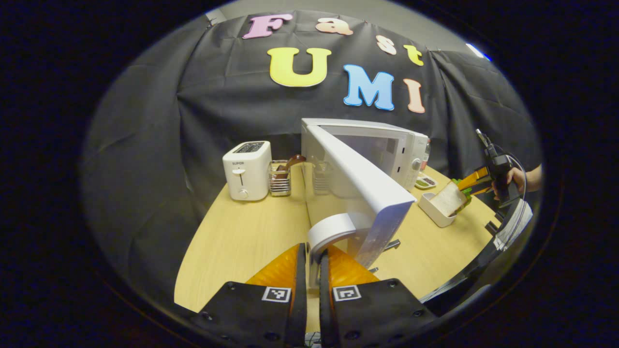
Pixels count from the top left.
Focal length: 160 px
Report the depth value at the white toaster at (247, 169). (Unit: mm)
432 mm.
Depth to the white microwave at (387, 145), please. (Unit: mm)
Depth: 563 mm.
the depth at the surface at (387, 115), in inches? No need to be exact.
I'd say 33 in.
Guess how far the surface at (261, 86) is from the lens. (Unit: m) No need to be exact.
Close to 0.62 m.
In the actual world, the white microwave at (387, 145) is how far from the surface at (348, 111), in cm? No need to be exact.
roughly 37 cm
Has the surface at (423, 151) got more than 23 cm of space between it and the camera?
yes
